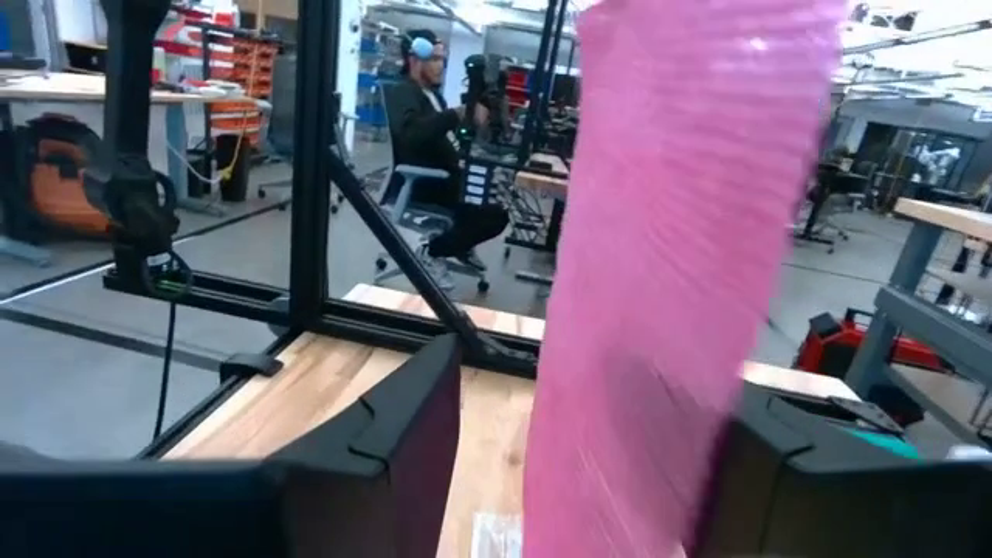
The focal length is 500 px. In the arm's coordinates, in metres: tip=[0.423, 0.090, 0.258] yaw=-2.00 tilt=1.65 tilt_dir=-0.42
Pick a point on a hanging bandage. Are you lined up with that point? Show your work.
Hanging bandage: pixel (667, 265)
Spot straight below the gripper: below the image
Offset right in the image ≈ 0.013 m
Offset up in the image ≈ -0.023 m (as if seen from straight overhead; perspective puts the point's pixel above the landing spot)
Image right, in the arm's axes = (cos(yaw), sin(yaw)) = (cos(-2.00), sin(-2.00)) = (-0.416, -0.909)
Image up, in the arm's axes = (-sin(yaw), cos(yaw)) = (0.909, -0.416)
Move = offset right · image right + offset up · image up = 0.013 · (-0.416, -0.909) + (-0.023) · (0.909, -0.416) = (-0.026, -0.002) m
Target = tip + move = (0.423, 0.090) + (-0.026, -0.002) = (0.397, 0.088) m
Distance to move = √((-0.026)² + (-0.002)²) = 0.026 m
Lined up (within 0.02 m)? 0.026 ≥ 0.02, so no
